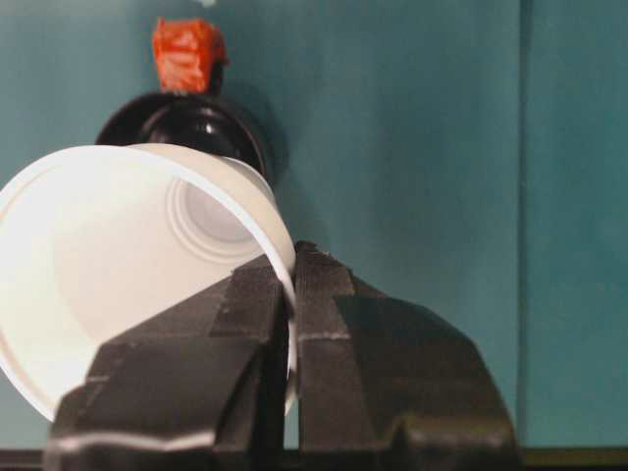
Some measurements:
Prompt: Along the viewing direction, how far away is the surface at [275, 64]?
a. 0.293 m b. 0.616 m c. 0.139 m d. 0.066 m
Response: a

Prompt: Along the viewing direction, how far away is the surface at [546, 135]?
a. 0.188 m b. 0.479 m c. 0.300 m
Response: c

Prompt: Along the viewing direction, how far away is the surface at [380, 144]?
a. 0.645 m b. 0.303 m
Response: b

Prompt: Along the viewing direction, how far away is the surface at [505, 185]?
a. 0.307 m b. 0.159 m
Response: a

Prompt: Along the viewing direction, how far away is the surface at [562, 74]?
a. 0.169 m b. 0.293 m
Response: b

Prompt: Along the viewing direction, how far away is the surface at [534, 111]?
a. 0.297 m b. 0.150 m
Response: a

